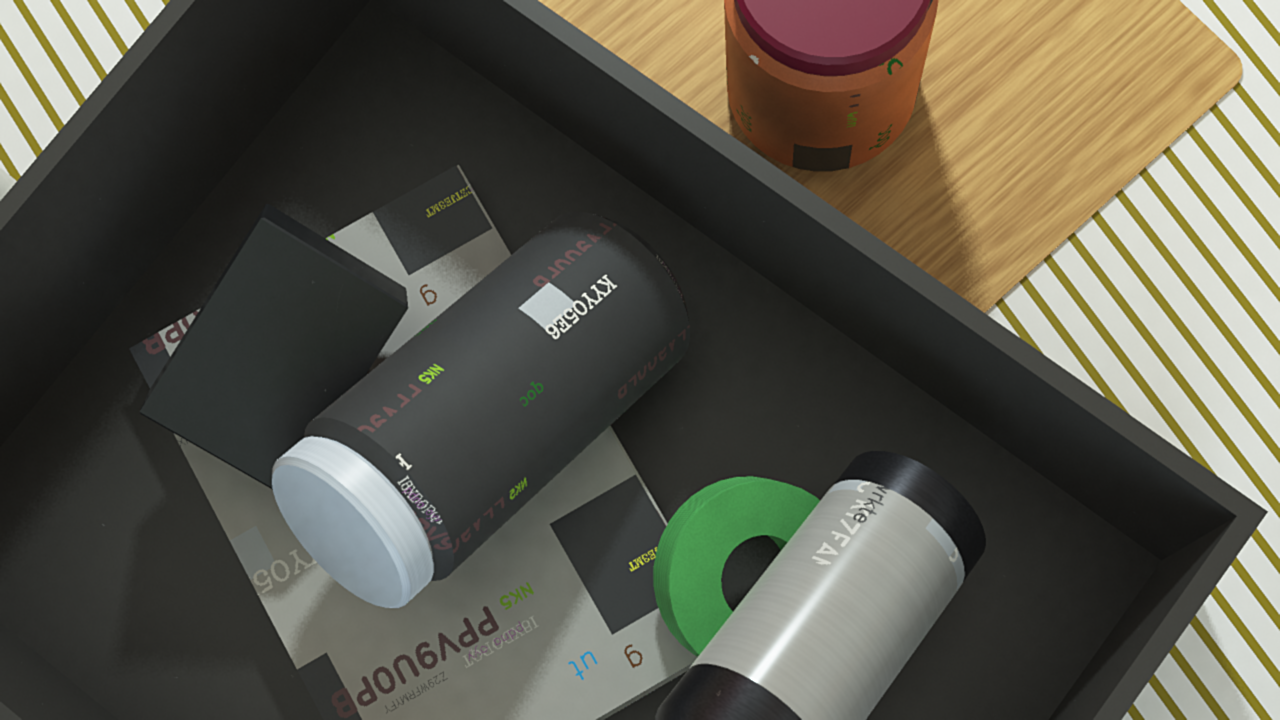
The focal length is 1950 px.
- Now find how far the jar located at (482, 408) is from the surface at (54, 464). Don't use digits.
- two hundred nine millimetres
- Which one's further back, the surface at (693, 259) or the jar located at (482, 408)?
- the surface at (693, 259)
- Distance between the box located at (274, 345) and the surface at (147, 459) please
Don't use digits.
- one hundred six millimetres
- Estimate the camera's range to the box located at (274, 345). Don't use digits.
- six hundred ninety-two millimetres
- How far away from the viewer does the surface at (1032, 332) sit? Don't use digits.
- seven hundred sixty-one millimetres
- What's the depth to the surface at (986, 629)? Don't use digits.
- seven hundred thirty-two millimetres
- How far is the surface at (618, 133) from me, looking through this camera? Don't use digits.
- seven hundred twenty-six millimetres
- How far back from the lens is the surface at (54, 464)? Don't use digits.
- seven hundred sixty-six millimetres
